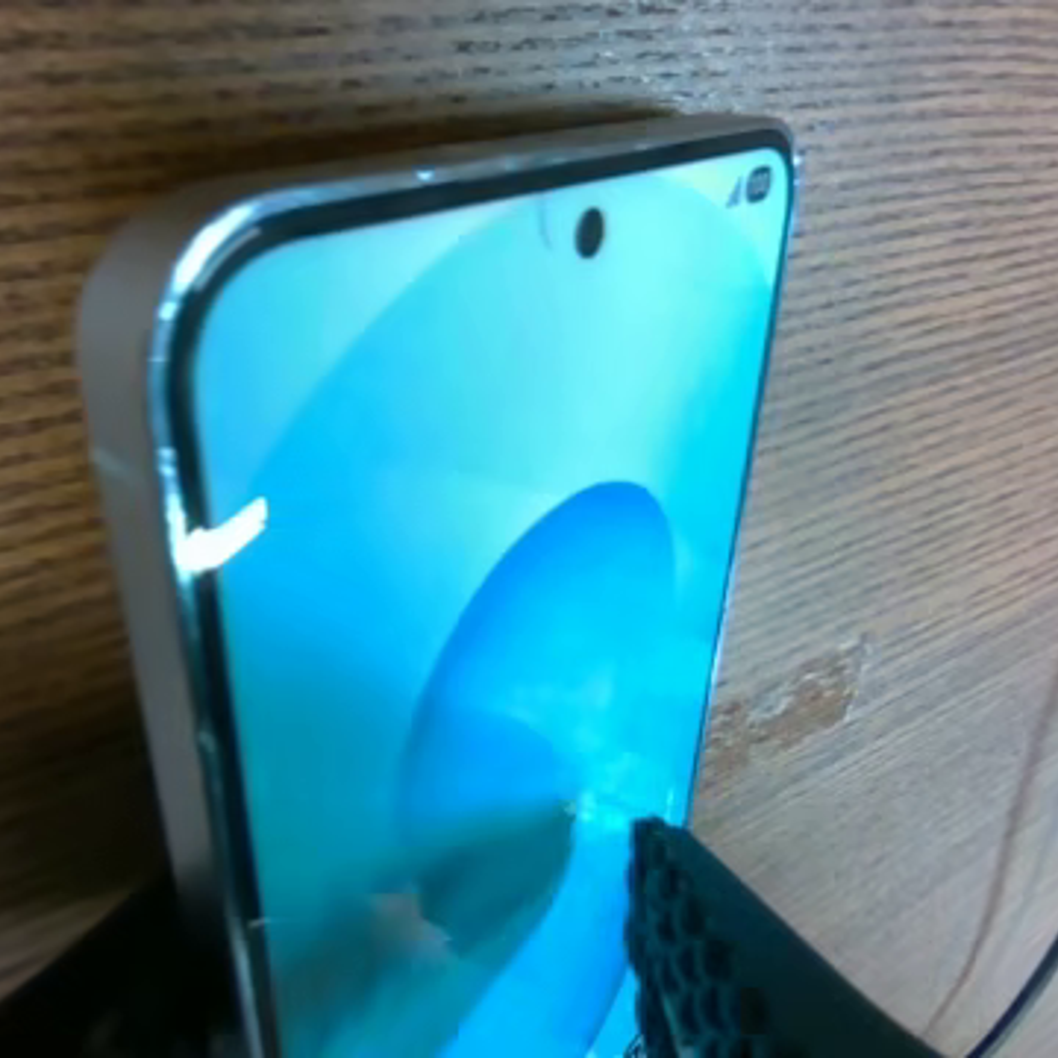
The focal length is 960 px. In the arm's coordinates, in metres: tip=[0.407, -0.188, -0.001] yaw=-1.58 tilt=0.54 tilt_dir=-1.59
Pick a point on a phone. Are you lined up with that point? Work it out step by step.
Phone: pixel (430, 348)
Where the gripper would land: (450, 868)
Error right in the image ≈ -0.008 m
Error up in the image ≈ 0.056 m
Image right, in the arm's axes = (cos(yaw), sin(yaw)) = (cos(-1.58), sin(-1.58)) = (-0.009, -1.000)
Image up, in the arm's axes = (-sin(yaw), cos(yaw)) = (1.000, -0.009)
Move = error right * image right + error up * image up = -0.008 * (-0.009, -1.000) + 0.056 * (1.000, -0.009) = (0.056, 0.007) m
Target = tip + move = (0.407, -0.188) + (0.056, 0.007) = (0.463, -0.181) m
Length of the move = sqrt(0.056^2 + 0.007^2) = 0.056 m
Lined up (within 0.02 m)? 0.056 >= 0.02, so no
